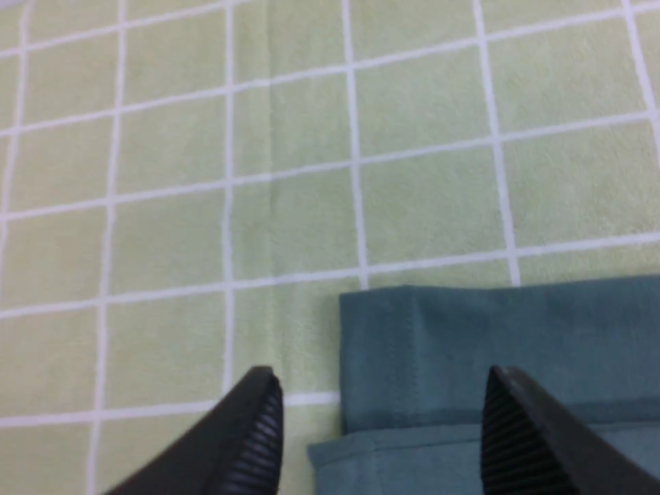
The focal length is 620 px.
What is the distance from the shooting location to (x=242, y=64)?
1.165 ft

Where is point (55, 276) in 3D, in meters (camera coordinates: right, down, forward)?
(-0.146, 0.016, 0.343)

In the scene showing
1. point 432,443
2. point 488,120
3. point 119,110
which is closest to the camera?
point 432,443

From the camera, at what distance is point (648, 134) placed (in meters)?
0.280

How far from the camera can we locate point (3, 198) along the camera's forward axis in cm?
37.1

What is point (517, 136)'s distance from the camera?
298 millimetres

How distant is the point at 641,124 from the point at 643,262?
0.068m

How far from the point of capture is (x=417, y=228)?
0.296m

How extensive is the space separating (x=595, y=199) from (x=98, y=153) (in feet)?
0.875

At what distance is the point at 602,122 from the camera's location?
28.8cm

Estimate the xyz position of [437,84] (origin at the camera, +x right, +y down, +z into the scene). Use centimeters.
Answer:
(5.6, -8.4, 31.9)

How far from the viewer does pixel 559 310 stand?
262mm

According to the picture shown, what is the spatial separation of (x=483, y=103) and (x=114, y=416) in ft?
0.777

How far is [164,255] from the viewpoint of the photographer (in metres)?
0.328

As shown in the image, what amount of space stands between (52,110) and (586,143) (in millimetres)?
302

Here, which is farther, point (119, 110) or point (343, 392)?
point (119, 110)

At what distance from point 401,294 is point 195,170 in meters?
0.135

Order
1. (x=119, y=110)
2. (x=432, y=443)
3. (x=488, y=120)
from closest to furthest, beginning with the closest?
1. (x=432, y=443)
2. (x=488, y=120)
3. (x=119, y=110)

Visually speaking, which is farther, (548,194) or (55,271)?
(55,271)

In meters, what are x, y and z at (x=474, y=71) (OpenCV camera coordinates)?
(0.074, -0.090, 0.315)

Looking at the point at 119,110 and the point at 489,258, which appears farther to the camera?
the point at 119,110

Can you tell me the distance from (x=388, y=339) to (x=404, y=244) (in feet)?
0.156

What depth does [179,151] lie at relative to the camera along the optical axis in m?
0.347
